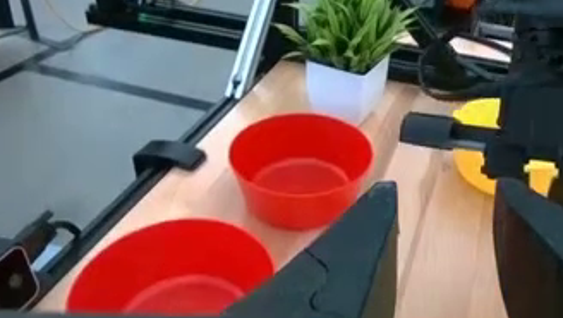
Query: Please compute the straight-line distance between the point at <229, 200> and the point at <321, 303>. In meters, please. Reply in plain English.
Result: Close to 0.43 m.
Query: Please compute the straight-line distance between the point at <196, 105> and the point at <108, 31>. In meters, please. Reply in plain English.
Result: Close to 0.85 m.
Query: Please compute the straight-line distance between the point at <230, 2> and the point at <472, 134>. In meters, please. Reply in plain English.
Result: Close to 2.59 m.
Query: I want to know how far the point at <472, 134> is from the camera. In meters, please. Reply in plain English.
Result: I'd say 0.34 m.
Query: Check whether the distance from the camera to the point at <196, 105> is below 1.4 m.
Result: no
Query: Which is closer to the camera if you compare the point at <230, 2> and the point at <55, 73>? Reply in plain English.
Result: The point at <55, 73>.
